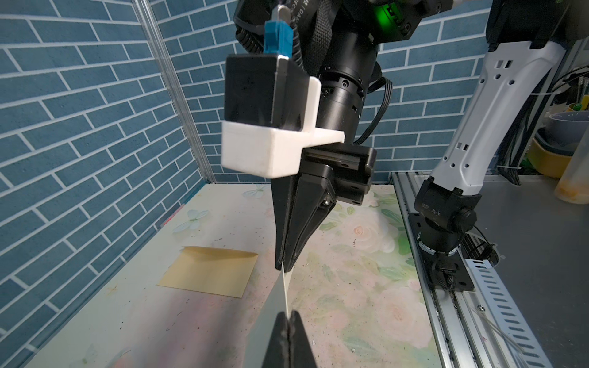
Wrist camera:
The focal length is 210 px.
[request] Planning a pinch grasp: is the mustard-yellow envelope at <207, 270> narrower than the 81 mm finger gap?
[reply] no
